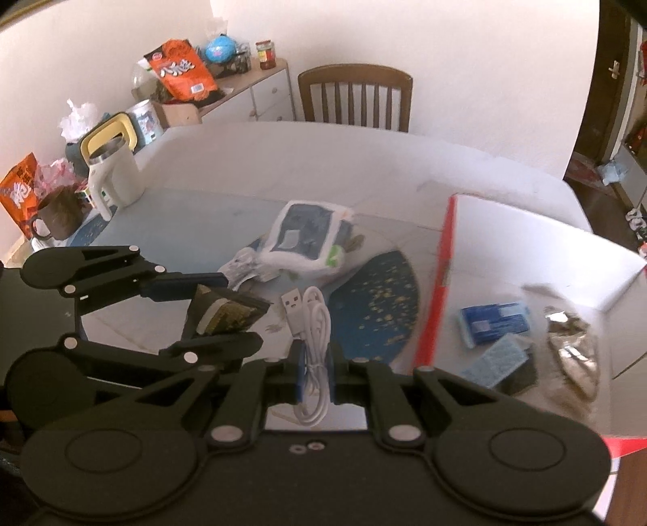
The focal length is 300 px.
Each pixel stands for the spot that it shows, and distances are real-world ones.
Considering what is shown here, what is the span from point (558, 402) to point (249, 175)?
1.805ft

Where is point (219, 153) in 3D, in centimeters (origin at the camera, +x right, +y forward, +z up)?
(-20.5, 57.3, 25.4)

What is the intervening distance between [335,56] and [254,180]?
818 millimetres

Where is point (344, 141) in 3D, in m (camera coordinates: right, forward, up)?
(0.054, 0.547, 0.262)

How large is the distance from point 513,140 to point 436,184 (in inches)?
31.23

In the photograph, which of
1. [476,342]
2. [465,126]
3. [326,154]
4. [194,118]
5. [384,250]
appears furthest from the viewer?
[465,126]

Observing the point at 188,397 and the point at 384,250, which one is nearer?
the point at 188,397

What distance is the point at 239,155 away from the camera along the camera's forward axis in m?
0.555

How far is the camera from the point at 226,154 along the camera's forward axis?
0.564 m

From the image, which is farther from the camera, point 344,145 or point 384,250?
point 344,145

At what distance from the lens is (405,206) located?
41.0 cm

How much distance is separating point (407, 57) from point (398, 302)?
0.975m

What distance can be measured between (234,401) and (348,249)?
311mm

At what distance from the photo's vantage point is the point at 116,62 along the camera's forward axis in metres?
0.811

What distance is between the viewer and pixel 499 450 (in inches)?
1.71

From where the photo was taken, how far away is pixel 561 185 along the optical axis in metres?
0.418

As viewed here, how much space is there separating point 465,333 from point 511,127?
1004mm

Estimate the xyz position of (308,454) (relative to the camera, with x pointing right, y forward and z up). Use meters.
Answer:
(-0.002, 0.050, -0.034)

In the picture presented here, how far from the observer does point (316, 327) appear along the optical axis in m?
0.125

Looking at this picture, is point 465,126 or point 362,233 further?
point 465,126

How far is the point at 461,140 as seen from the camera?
0.983 metres

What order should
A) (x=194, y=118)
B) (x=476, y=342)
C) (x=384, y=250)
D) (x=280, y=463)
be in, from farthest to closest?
1. (x=194, y=118)
2. (x=384, y=250)
3. (x=476, y=342)
4. (x=280, y=463)

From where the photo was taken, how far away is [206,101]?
2.951ft
